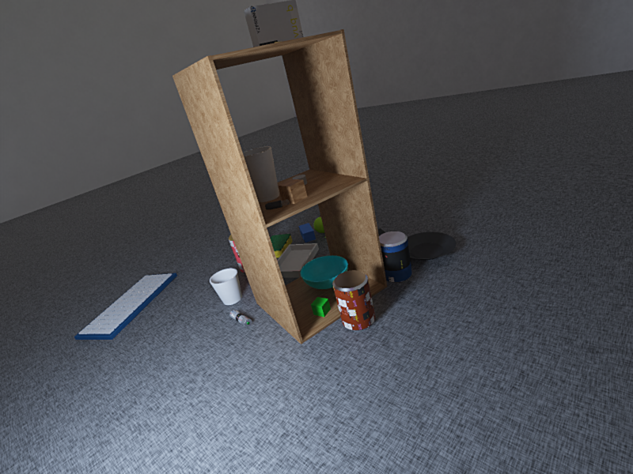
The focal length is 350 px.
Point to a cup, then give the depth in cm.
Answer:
(262,173), 71.4 cm

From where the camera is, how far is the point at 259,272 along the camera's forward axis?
0.774 metres

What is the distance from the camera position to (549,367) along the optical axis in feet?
1.845

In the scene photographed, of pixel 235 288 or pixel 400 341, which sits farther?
pixel 235 288

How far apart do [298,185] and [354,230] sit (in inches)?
8.98

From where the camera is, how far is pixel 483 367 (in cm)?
59.0

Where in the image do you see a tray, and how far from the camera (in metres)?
(296, 258), 1.087 metres

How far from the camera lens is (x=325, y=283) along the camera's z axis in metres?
0.850

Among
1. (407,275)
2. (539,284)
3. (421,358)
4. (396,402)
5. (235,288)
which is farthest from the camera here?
(235,288)

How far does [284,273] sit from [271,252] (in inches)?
14.17

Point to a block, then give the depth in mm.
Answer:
(307,232), 1170 mm

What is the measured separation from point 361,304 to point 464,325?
204 millimetres

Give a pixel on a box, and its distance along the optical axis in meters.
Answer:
(273, 22), 0.625 meters

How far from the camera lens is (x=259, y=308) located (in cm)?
89.7

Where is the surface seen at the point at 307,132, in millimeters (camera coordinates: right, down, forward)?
(-22, -254, 844)

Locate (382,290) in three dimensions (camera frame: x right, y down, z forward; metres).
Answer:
(0.161, 0.130, 0.847)

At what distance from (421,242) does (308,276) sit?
340 millimetres

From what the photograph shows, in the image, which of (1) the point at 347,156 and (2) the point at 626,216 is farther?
(2) the point at 626,216

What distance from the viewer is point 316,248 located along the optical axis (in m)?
1.100

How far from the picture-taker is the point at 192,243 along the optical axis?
1.412m

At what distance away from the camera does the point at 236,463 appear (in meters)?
0.538
